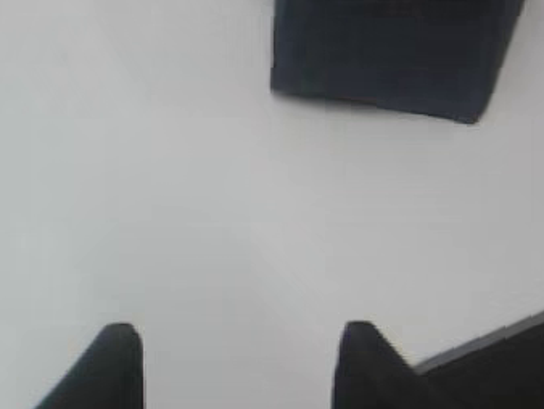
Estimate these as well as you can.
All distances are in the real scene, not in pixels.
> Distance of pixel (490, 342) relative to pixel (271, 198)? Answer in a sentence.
The distance is about 13 cm.
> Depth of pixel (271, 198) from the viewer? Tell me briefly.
Around 42 cm.
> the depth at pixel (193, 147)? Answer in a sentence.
Its depth is about 43 cm.
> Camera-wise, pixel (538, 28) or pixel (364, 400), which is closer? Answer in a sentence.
Pixel (364, 400) is the nearer one.
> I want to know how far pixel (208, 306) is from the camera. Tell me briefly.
Approximately 38 cm.
